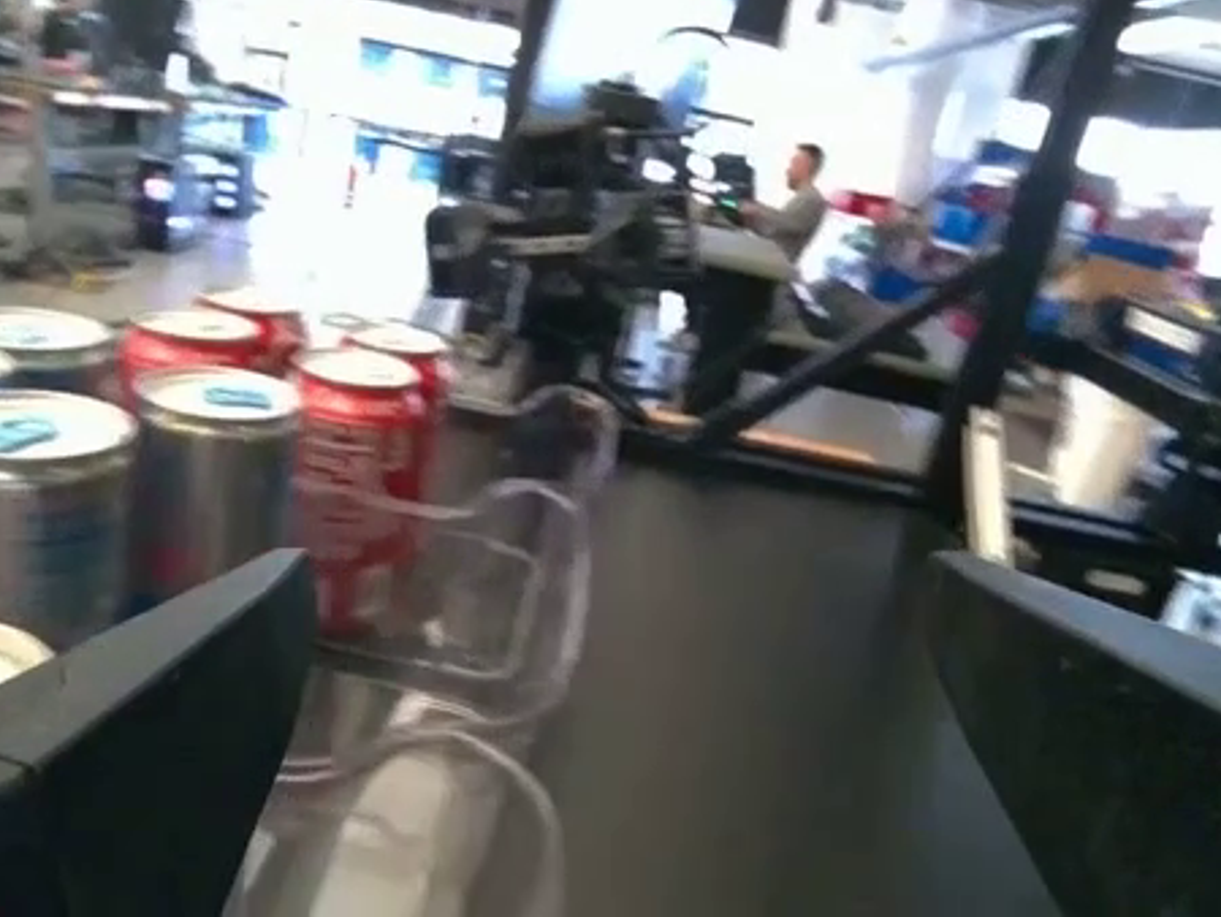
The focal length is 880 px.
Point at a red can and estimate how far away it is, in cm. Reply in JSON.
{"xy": [359, 457], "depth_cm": 38.9}
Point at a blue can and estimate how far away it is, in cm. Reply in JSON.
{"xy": [63, 348], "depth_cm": 31.9}
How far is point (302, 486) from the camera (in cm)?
38.8
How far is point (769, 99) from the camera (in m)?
3.831
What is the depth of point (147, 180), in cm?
391.1
